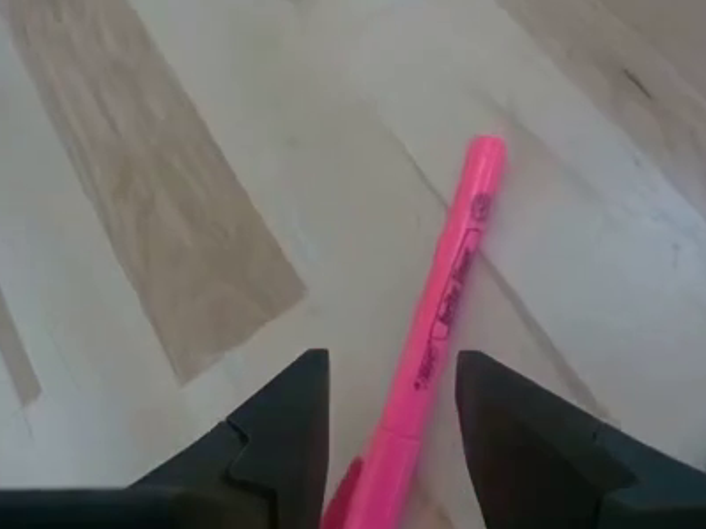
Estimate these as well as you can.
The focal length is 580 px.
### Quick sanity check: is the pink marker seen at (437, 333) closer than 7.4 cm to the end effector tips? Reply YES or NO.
YES

